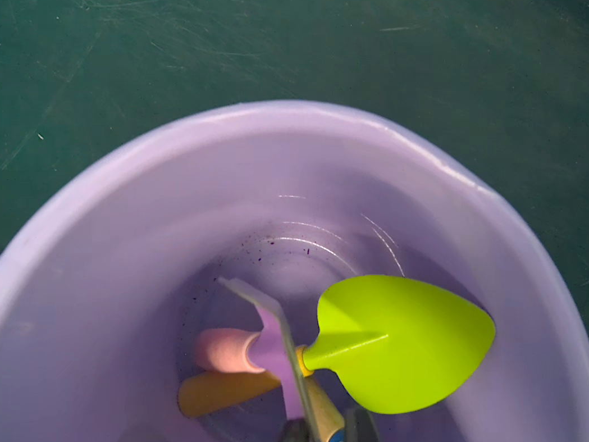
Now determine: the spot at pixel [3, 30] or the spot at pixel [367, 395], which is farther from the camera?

The spot at pixel [3, 30] is the more distant one.

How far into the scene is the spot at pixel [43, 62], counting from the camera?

Somewhere near 30.9cm.

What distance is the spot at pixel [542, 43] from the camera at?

33.3cm from the camera.

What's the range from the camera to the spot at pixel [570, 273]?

It's 30.9cm away.

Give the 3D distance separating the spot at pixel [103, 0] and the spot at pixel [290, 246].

Straight line: 24.3cm.

